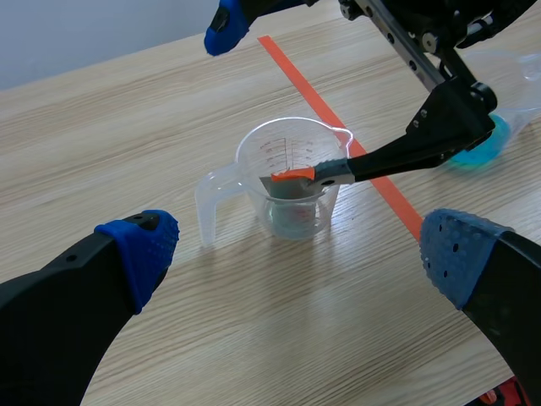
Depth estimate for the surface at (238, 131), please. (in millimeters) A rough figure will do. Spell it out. four hundred eighteen millimetres
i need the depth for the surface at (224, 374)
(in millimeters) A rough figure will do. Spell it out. two hundred sixty-five millimetres
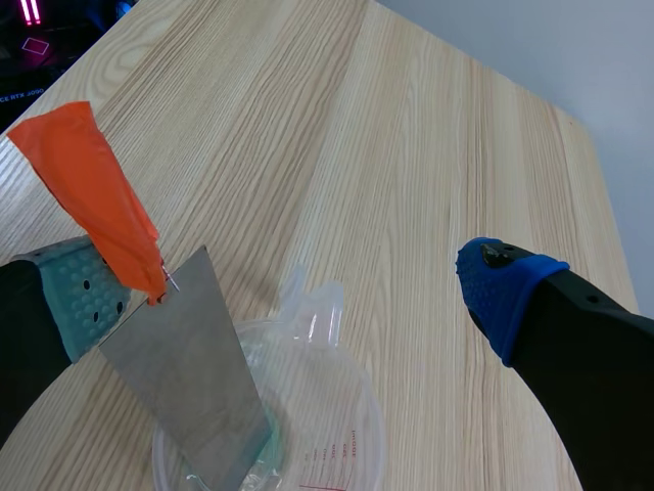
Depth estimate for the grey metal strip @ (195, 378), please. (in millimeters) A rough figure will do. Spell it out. one hundred forty-four millimetres
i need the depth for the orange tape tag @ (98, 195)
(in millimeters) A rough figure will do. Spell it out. eighty-eight millimetres
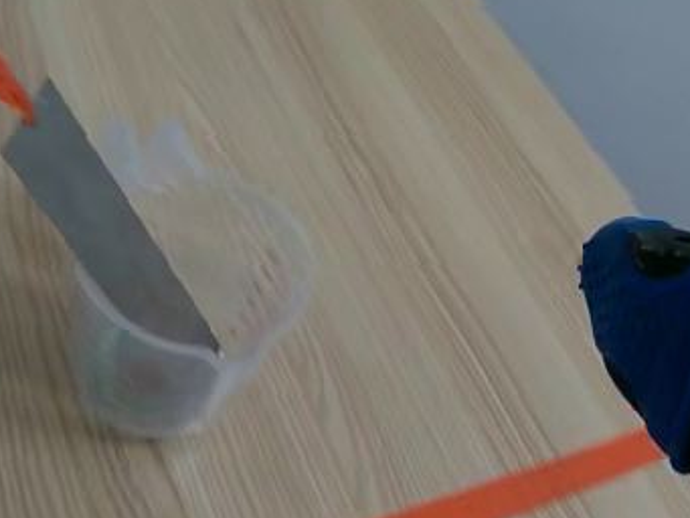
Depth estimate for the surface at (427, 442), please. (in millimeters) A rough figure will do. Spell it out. three hundred ninety-three millimetres
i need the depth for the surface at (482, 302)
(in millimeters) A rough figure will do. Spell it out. four hundred sixty-seven millimetres
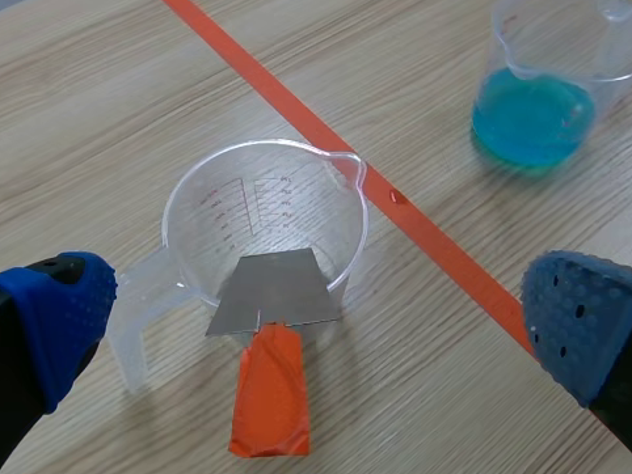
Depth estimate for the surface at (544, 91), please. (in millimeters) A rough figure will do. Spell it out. three hundred six millimetres
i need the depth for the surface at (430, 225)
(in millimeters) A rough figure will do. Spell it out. three hundred thirty-eight millimetres
